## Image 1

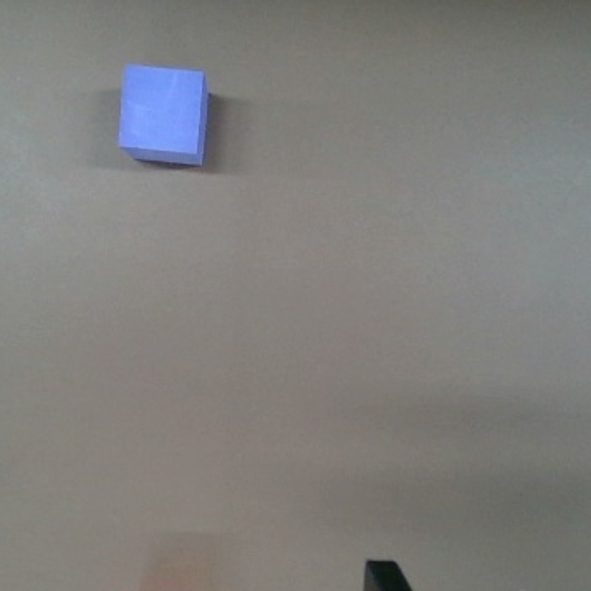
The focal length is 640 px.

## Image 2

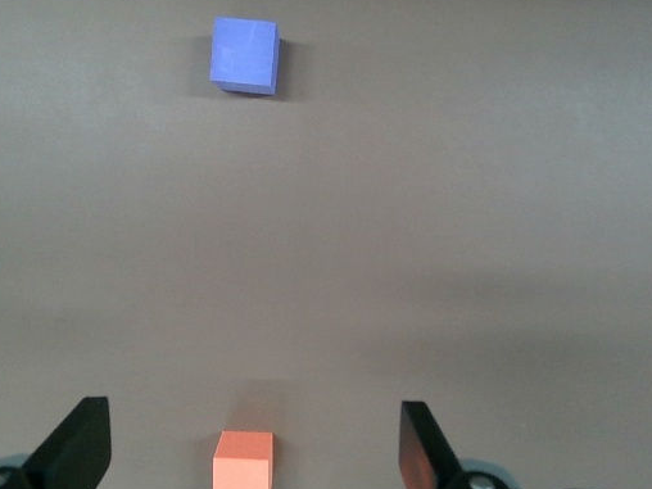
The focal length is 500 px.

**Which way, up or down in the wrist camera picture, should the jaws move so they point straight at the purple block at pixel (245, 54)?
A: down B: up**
B

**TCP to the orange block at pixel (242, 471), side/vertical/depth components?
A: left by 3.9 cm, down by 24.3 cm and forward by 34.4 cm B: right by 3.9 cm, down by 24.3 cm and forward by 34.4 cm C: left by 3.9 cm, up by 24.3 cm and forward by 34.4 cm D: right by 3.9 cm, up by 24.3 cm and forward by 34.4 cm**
A

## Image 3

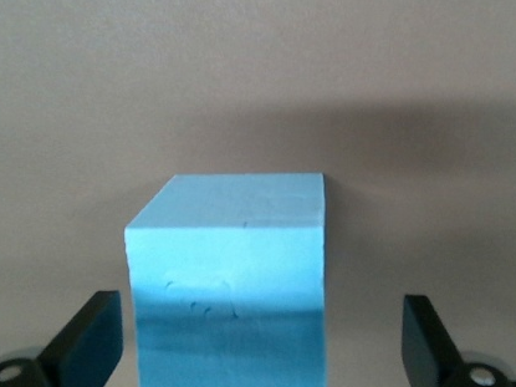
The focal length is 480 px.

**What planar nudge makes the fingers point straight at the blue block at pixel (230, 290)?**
Left by 0.9 cm and up by 1.6 cm.

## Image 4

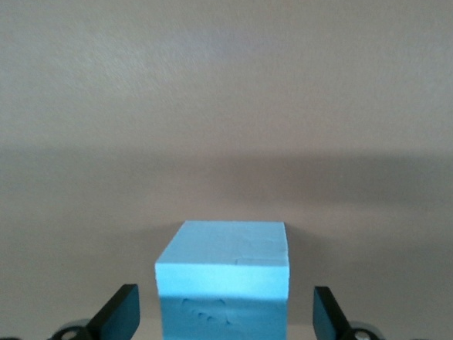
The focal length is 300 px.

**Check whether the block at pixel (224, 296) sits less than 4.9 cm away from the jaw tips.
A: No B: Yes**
B

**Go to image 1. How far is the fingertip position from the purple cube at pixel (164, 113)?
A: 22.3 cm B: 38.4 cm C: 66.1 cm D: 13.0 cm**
B

